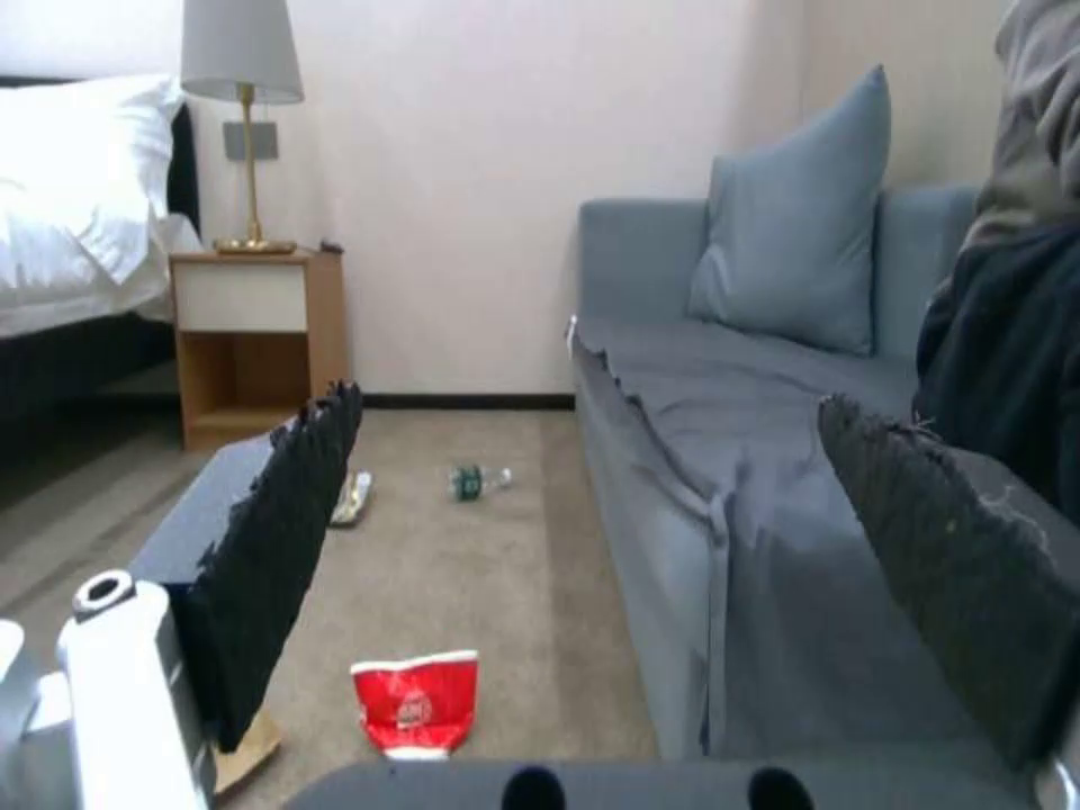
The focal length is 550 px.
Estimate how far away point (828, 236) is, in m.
1.29
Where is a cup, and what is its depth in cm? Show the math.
Pixel: (416, 702)
Edges: (360, 715), (476, 701)
Span in pixels = √((476 - 360)² + (715 - 701)²) = 117 px
Actual span ≈ 15.3 cm
Depth = focal length × actual span / span in pixels = 550 × 15.3 / 117 = 71.9 cm
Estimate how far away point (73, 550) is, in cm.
113.9
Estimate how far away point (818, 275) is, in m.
1.31
